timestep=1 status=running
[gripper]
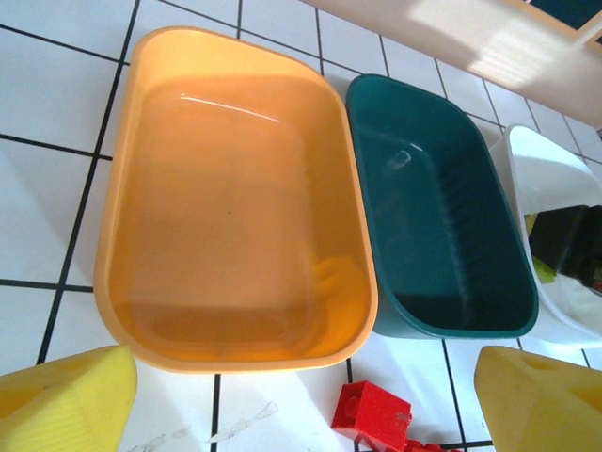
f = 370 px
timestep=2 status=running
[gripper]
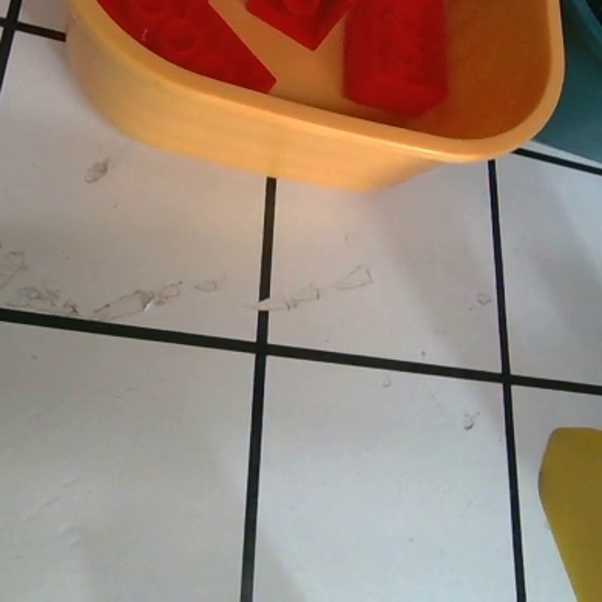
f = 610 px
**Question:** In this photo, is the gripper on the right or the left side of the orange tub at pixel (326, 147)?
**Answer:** left

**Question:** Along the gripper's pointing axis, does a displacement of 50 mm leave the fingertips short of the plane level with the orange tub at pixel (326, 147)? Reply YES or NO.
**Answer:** YES

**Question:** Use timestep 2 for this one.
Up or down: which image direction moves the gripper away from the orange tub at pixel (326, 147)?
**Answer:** down

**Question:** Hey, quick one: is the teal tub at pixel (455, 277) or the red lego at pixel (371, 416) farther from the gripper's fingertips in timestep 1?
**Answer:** the teal tub

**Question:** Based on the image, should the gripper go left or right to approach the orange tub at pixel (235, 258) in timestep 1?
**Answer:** left

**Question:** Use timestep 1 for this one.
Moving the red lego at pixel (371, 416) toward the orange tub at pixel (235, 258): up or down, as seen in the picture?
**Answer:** up

